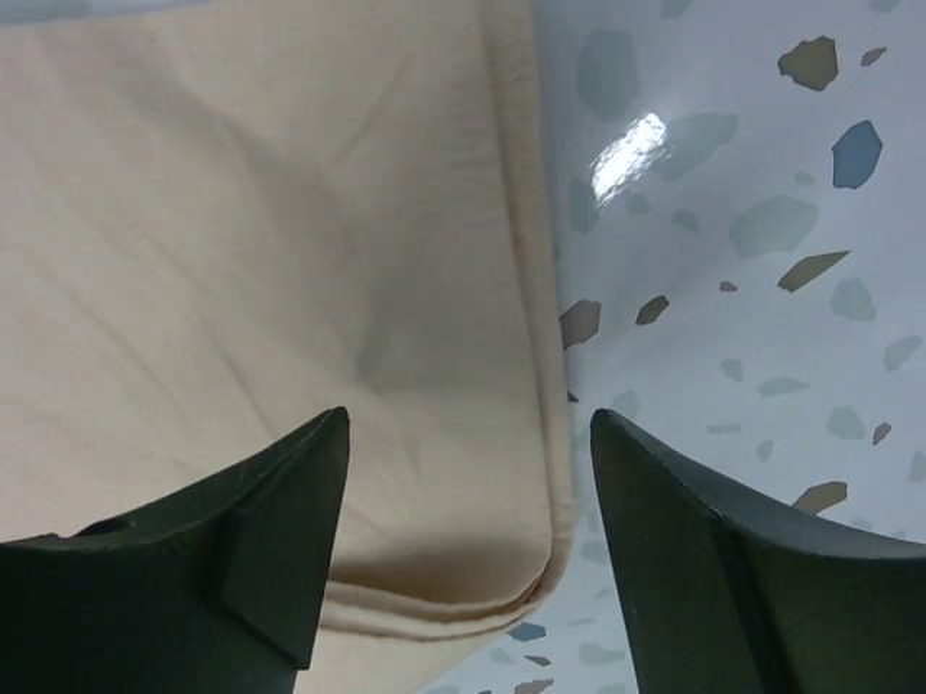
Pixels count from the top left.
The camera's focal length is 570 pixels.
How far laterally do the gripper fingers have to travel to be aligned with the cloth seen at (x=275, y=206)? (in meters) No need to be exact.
0.05 m left.
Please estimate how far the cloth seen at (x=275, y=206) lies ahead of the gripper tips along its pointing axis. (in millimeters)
36 mm.
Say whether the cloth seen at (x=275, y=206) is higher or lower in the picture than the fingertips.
Higher.
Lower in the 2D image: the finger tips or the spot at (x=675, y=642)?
The spot at (x=675, y=642).
